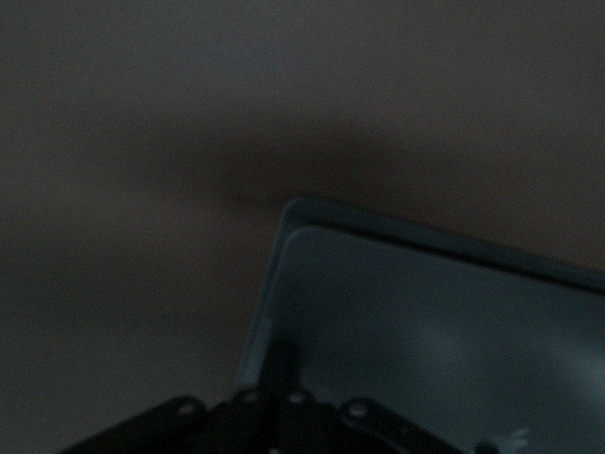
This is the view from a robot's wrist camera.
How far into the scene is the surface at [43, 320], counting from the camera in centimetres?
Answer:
17.1 cm
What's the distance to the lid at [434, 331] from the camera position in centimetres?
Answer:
18.1 cm
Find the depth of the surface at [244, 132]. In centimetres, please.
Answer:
14.6 cm
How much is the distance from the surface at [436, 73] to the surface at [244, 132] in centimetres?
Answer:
8.0 cm
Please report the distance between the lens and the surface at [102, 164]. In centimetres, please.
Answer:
14.6 cm
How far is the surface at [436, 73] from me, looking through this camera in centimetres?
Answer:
14.4 cm
